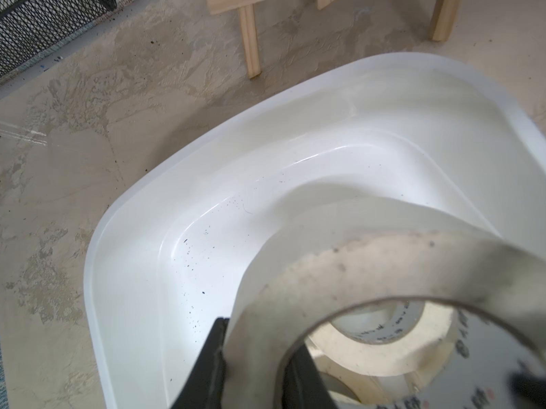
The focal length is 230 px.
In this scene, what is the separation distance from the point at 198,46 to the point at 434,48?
0.244 metres

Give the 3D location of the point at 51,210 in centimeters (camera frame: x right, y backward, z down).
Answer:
(-30.3, -29.1, 0.8)

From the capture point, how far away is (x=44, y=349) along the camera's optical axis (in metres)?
0.287

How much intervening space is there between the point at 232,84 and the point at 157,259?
0.653 ft

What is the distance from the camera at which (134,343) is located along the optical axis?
0.196m

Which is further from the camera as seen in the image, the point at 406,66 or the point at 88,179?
the point at 88,179

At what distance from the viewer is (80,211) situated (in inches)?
11.12

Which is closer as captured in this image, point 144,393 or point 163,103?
point 144,393

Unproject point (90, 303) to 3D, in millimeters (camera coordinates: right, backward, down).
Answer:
(-145, -173, 73)

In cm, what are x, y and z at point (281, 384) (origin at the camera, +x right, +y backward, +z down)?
(0.2, -7.2, 5.2)

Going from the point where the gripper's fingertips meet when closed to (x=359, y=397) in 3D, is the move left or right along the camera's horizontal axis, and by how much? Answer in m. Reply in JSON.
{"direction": "right", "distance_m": 0.069}

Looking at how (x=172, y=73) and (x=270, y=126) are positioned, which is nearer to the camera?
(x=270, y=126)

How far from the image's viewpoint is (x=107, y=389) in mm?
168

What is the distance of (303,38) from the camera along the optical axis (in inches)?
9.45

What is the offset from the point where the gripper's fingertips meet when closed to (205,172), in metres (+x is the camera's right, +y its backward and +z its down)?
(-0.052, -0.096, -0.074)

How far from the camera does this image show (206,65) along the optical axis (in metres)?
0.258

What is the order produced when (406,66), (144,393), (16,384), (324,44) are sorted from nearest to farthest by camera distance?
(406,66)
(144,393)
(324,44)
(16,384)

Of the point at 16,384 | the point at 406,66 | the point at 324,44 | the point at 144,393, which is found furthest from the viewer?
the point at 16,384

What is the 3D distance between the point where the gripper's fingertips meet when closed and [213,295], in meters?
0.167

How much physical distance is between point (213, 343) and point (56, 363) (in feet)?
1.208

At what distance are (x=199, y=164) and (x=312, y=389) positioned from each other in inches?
6.03

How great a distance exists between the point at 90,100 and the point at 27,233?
0.652 feet

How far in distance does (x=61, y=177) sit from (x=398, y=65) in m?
0.393

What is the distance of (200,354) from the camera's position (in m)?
0.074

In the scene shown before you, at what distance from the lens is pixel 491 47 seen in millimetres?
212

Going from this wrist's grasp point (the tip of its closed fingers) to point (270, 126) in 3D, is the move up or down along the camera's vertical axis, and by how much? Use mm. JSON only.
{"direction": "up", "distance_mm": 99}

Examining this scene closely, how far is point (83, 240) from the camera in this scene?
0.281 meters
